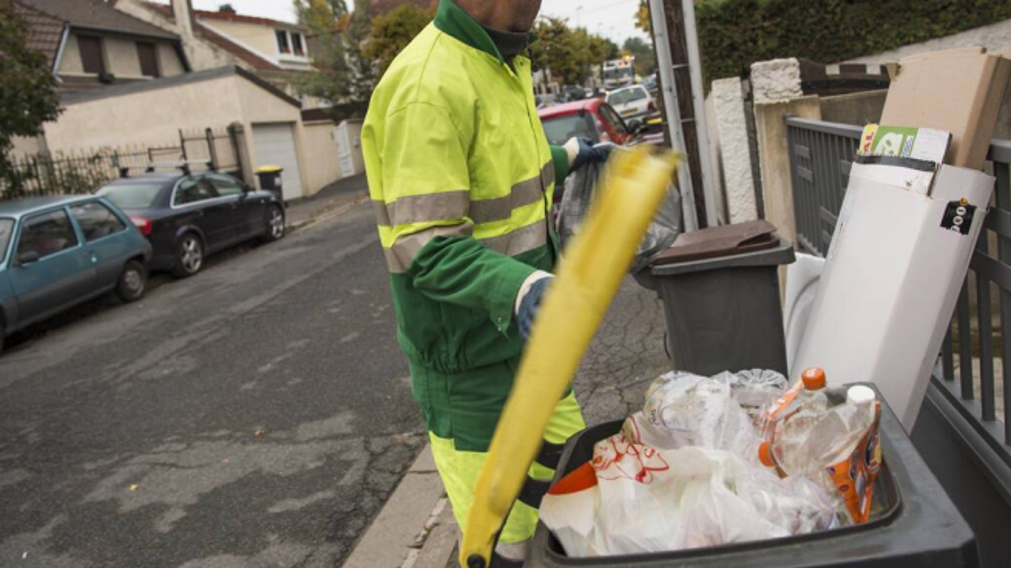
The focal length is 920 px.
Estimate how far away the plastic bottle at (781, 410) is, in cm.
174.7
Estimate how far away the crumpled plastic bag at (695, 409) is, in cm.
186.5
